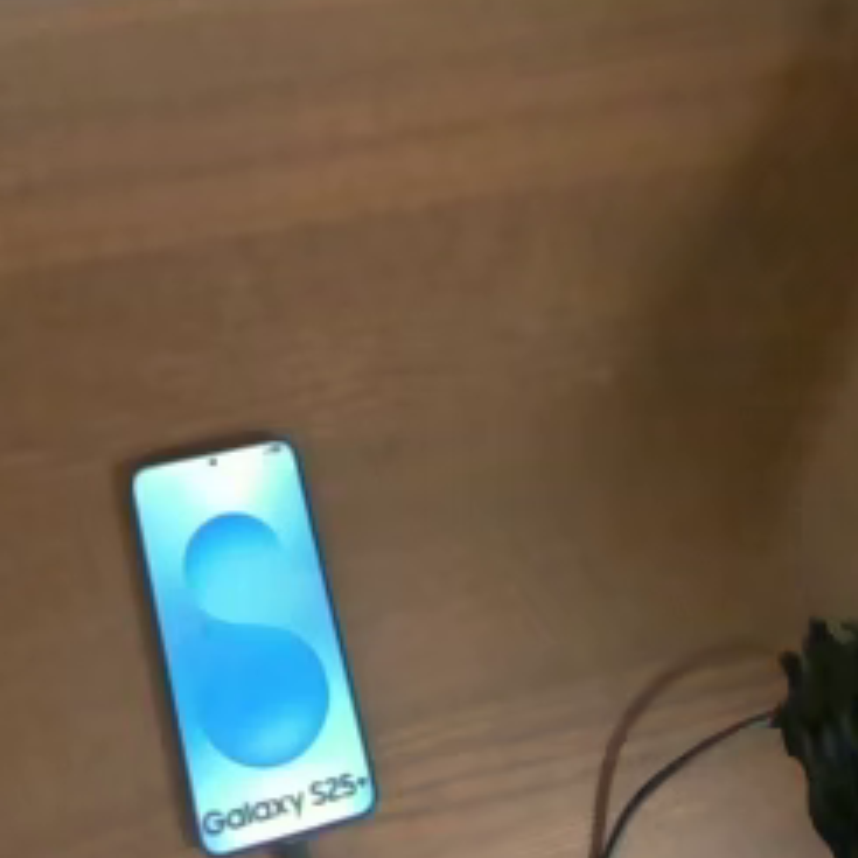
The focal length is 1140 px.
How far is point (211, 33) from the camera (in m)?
0.58
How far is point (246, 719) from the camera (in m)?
0.46
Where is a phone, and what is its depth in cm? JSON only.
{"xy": [225, 527], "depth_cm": 48.9}
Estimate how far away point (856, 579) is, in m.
0.55
